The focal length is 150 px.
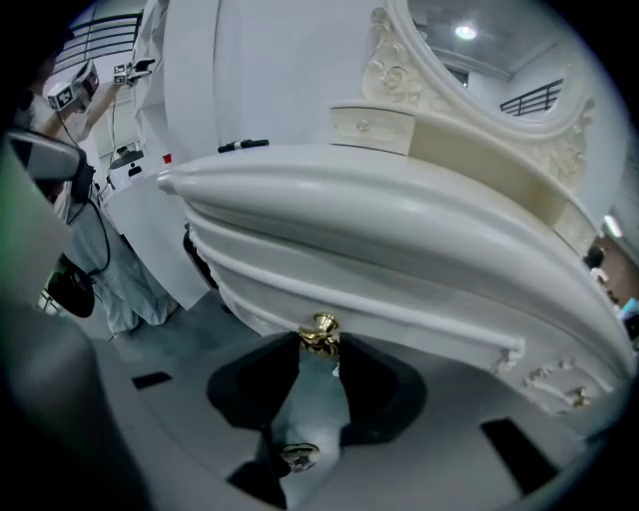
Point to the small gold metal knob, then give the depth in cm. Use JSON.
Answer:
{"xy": [320, 326], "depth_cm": 10.1}

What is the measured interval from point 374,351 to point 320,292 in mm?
43

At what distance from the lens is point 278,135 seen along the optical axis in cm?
45.6

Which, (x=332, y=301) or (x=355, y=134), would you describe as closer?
(x=332, y=301)

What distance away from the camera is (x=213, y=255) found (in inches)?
3.82

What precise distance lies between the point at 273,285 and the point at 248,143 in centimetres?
61.3

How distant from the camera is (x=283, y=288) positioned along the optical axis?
92 mm

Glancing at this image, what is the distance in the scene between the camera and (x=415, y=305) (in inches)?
3.06

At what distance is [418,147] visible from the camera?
0.797 ft

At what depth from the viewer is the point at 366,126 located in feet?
0.724

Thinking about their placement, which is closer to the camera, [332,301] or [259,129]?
[332,301]

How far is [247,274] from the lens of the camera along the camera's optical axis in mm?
94

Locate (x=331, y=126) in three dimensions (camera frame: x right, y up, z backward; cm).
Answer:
(2.0, 28.2, -26.0)

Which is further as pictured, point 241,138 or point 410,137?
point 241,138

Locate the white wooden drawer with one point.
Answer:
(399, 322)

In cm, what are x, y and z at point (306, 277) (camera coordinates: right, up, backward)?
(-0.9, -1.1, -8.6)

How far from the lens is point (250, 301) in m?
0.111

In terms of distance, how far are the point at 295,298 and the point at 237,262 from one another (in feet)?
0.152

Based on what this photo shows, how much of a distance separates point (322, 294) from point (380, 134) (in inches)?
12.02
